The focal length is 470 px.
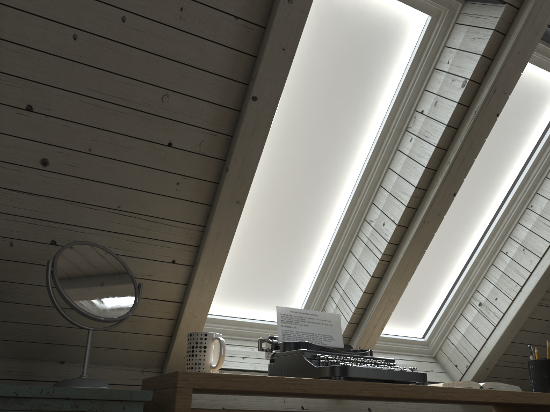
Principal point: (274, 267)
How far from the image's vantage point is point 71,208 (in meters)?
1.11

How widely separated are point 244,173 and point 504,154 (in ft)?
3.53

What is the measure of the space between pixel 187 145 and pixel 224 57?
0.21m

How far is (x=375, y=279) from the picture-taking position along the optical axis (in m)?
1.50

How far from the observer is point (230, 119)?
1109mm

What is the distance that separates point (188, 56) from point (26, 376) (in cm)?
93

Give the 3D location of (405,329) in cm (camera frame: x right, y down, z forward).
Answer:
(56, 27, 204)

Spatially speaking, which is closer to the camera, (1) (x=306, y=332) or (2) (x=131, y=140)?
(2) (x=131, y=140)

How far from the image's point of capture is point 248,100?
1.06m

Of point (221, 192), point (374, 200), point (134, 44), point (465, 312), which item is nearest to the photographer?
point (134, 44)

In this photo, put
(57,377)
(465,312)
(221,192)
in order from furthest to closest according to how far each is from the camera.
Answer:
(465,312) > (57,377) > (221,192)

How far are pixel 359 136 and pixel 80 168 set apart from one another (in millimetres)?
857

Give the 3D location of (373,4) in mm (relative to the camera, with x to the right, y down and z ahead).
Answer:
(273, -731, 1309)

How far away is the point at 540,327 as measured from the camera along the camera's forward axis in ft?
6.17

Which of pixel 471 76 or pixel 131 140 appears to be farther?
pixel 471 76

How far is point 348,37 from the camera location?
134cm

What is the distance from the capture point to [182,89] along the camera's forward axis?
3.43 feet

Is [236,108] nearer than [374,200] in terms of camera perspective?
Yes

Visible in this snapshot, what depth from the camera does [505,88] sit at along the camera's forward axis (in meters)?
1.23

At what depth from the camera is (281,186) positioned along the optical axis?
1523 mm

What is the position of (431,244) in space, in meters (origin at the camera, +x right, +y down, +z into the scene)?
(0.61, -0.09, 1.83)

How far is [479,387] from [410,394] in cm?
45

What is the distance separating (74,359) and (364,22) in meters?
1.26
